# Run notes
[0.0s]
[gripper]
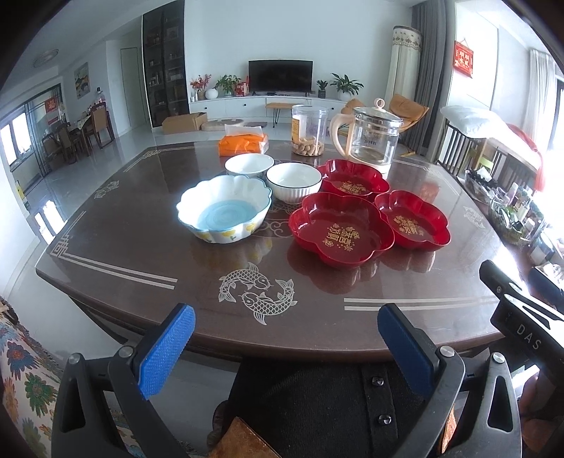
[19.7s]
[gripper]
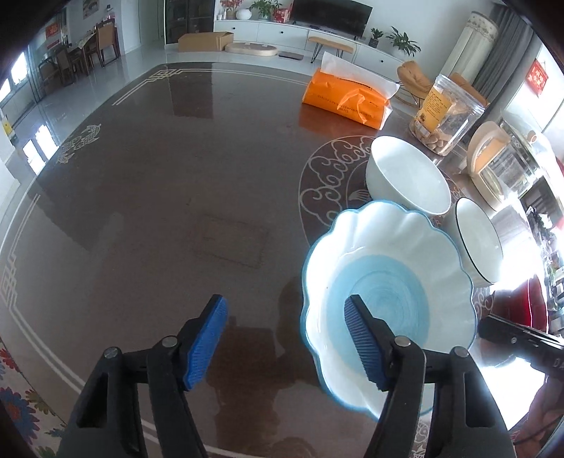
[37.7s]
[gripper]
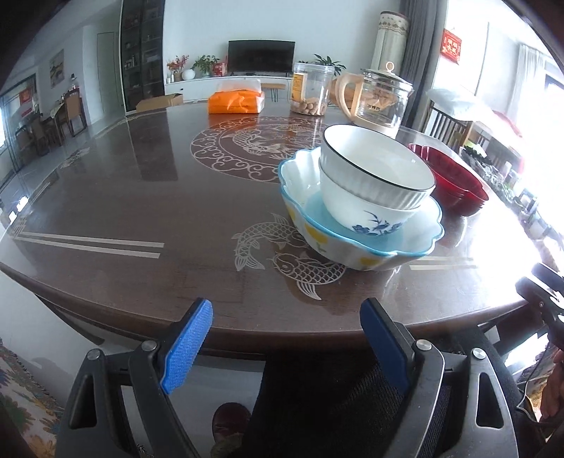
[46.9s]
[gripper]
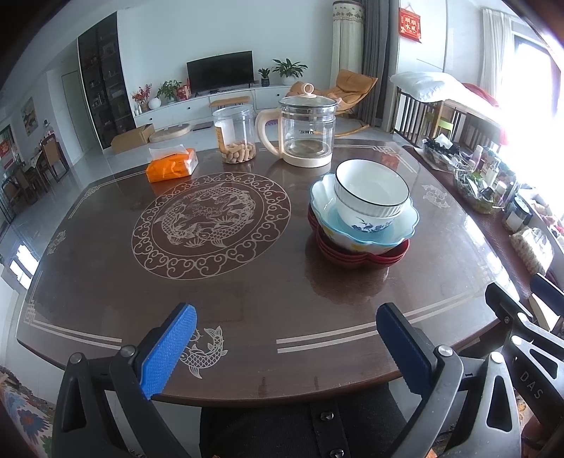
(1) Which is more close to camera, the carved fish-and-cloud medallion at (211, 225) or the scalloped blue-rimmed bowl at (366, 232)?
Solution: The scalloped blue-rimmed bowl is closer.
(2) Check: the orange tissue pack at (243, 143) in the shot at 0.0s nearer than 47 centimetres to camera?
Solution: no
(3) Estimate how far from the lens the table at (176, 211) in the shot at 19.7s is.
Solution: The depth is 19.0 centimetres.
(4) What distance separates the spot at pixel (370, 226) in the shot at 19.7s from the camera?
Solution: Roughly 17.2 centimetres from the viewpoint.
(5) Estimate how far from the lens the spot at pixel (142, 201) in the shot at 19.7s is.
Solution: The camera is 18.8 centimetres from the spot at pixel (142, 201) in the shot at 19.7s.
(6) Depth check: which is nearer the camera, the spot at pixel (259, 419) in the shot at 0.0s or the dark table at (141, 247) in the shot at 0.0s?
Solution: The spot at pixel (259, 419) in the shot at 0.0s is the nearer one.
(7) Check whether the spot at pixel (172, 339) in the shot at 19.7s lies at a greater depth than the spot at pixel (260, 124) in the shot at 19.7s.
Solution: no
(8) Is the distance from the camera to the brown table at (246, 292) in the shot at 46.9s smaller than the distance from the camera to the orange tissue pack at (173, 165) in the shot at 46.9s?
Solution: yes
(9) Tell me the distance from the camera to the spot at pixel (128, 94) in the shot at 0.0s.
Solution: The depth is 264.6 centimetres.
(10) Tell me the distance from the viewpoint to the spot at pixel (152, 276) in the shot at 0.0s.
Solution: That's 30.5 centimetres.
